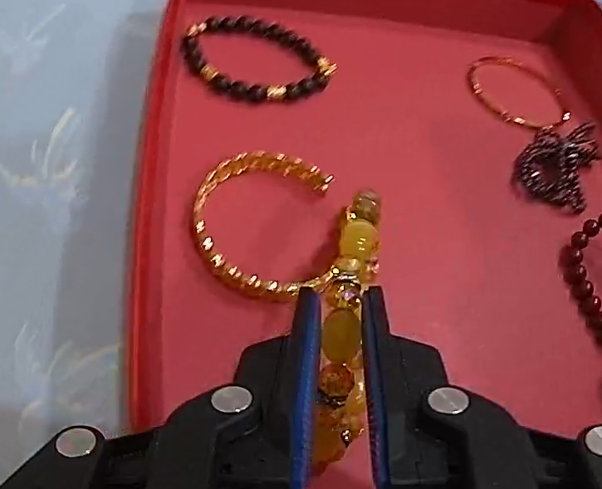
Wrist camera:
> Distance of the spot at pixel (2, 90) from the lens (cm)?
About 19.2 cm.
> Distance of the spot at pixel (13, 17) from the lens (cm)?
About 21.7 cm.
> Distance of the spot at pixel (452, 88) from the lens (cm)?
About 24.1 cm.
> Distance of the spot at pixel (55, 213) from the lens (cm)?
About 17.0 cm.
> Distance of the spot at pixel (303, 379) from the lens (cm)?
About 8.8 cm.
